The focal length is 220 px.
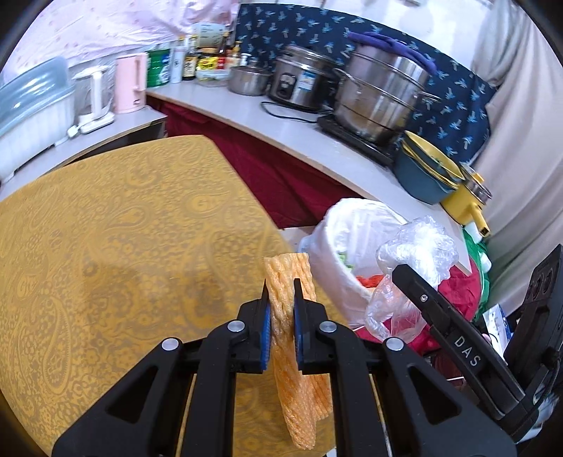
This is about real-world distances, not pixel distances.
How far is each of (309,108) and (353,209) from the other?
22.01 inches

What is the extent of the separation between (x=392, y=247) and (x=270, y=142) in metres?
0.452

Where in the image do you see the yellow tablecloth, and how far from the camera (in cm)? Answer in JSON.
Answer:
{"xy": [123, 246], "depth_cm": 25.0}

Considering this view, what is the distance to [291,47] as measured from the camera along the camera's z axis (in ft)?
2.020

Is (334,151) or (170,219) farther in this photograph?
(334,151)

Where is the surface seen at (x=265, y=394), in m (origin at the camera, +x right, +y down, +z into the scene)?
(-0.018, 0.184, 0.187)

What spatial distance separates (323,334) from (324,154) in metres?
0.527

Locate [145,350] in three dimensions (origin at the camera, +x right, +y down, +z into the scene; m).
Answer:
(-0.154, 0.138, 0.179)

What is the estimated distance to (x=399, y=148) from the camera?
22.12 inches

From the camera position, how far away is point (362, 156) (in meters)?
0.616

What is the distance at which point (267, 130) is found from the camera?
54.7 centimetres

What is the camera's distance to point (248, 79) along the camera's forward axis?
717 mm

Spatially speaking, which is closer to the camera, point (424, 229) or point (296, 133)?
point (424, 229)

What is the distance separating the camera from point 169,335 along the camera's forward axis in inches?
7.92

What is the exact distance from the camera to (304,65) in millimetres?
637

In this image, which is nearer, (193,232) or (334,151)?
(193,232)

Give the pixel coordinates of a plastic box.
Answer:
(31, 109)

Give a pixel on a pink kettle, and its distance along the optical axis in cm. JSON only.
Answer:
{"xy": [130, 84], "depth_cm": 51.7}

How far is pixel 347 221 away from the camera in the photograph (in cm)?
46.7

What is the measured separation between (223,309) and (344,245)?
0.365 meters

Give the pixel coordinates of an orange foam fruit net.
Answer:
(292,351)
